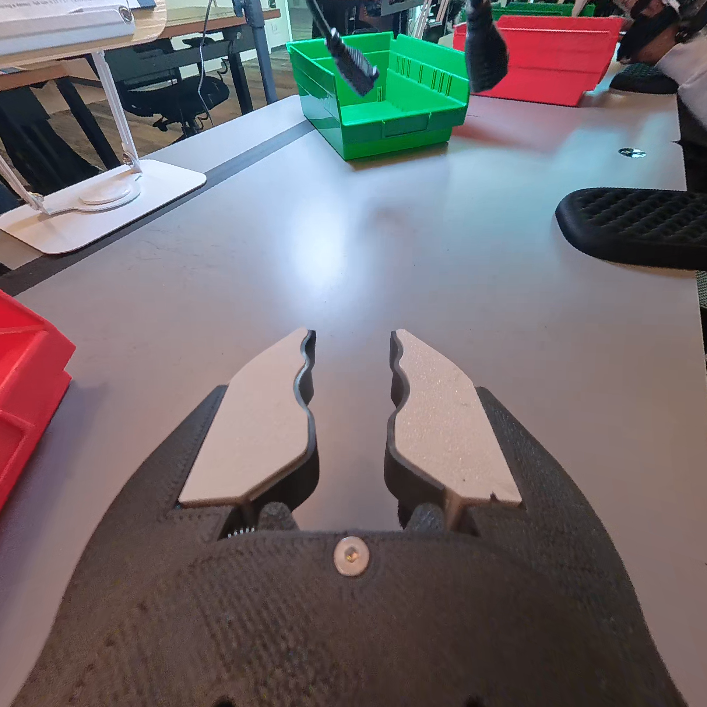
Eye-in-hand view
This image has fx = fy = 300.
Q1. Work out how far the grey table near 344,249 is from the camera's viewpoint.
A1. 32.4 cm

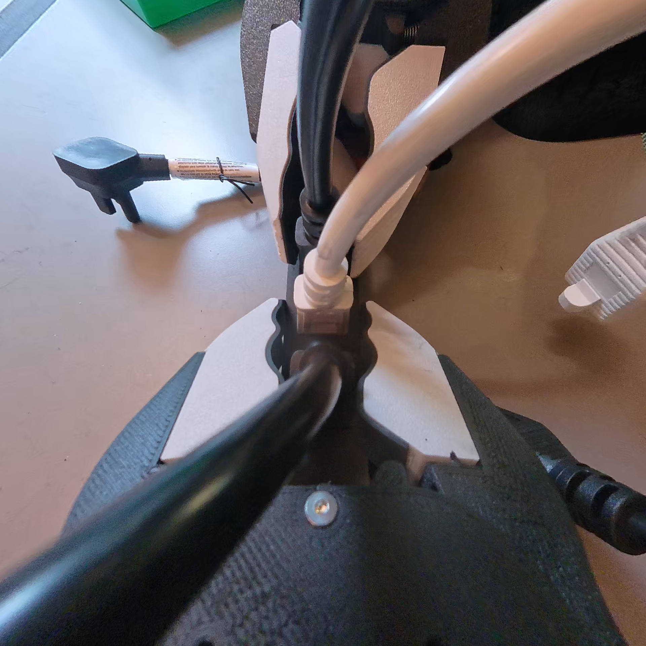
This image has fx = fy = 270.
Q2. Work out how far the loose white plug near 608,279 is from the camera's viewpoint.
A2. 10.5 cm

